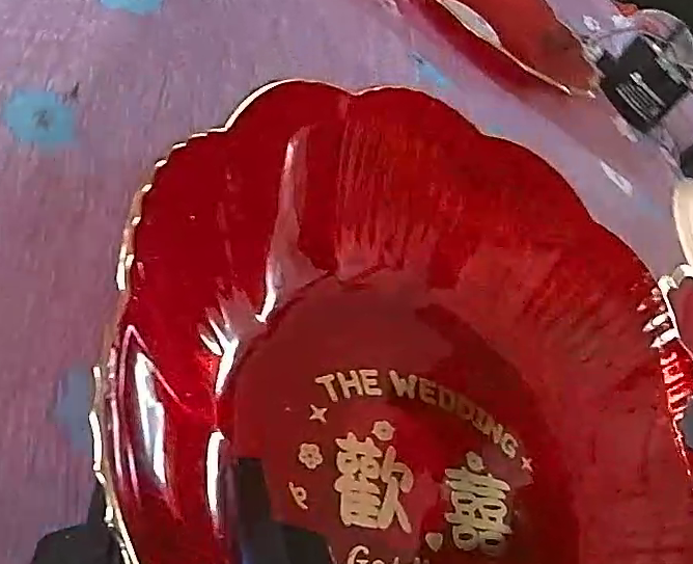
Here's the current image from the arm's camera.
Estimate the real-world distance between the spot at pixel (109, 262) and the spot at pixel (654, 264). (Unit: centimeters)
approx. 30.0 centimeters
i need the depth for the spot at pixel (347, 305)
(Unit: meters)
approx. 0.184 meters
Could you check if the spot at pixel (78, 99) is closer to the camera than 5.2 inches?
no
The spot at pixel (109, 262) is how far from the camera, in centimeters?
approx. 14.9 centimeters
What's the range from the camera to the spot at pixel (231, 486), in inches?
approx. 4.2 inches
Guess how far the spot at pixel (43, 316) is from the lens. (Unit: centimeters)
approx. 13.2 centimeters
